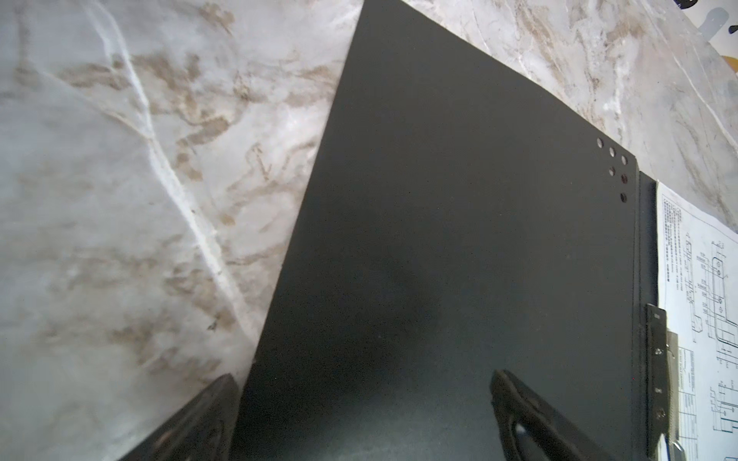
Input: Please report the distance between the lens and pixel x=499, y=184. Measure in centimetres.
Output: about 15.2 centimetres
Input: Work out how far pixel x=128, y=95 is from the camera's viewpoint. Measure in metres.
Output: about 0.095 metres
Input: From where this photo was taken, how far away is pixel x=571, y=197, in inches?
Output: about 7.0 inches
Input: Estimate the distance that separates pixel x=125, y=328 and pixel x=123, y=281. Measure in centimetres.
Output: about 1.5 centimetres
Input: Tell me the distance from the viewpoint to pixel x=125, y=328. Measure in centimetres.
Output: about 8.6 centimetres
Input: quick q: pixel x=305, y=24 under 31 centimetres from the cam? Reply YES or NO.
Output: YES
